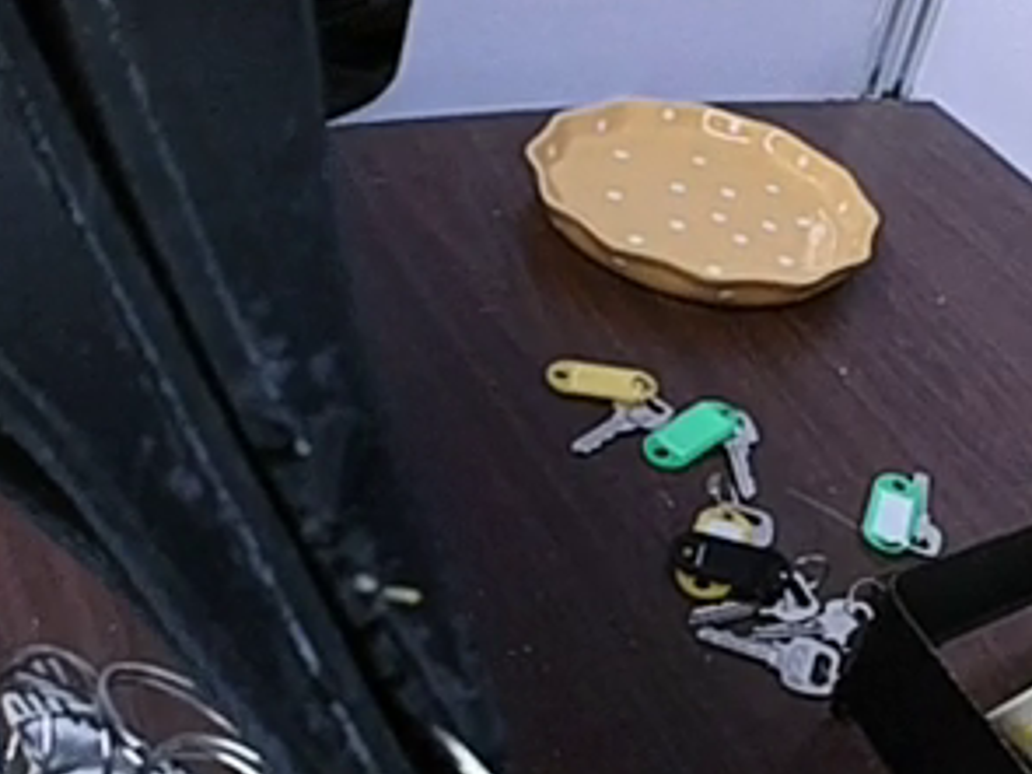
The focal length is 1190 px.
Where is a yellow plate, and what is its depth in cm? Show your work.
Pixel: (715, 208)
Opposite edges: (529, 160), (872, 246)
Size in the image = √((872 - 529)² + (246 - 160)²) = 354 px
Physical size ≈ 19.0 cm
Distance from the camera = focal length × physical size / size in the image = 1190 × 19.0 / 354 = 63.9 cm
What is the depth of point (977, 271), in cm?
68.1
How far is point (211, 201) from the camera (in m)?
0.069
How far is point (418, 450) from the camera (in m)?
0.472
